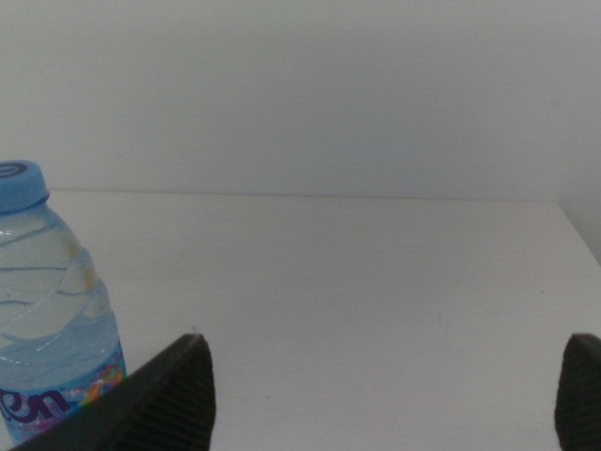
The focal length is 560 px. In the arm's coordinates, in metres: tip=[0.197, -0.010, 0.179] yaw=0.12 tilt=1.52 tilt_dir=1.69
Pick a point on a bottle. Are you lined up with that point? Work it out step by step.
Bottle: pixel (44, 325)
Going straight down, the gripper lands: below the image
Offset right in the image ≈ -0.154 m
Offset up in the image ≈ 0.131 m
Image right, in the arm's axes = (cos(yaw), sin(yaw)) = (cos(0.12), sin(0.12)) = (0.993, 0.120)
Image up, in the arm's axes = (-sin(yaw), cos(yaw)) = (-0.120, 0.993)
Move = offset right × image right + offset up × image up = -0.154 × (0.993, 0.120) + 0.131 × (-0.120, 0.993) = (-0.169, 0.112) m
Goal = tip + move = (0.197, -0.010) + (-0.169, 0.112) = (0.028, 0.102) m
Length of the move = √((-0.169)² + 0.112²) = 0.203 m
Lined up (within 0.02 m)? 0.203 ≥ 0.02, so no
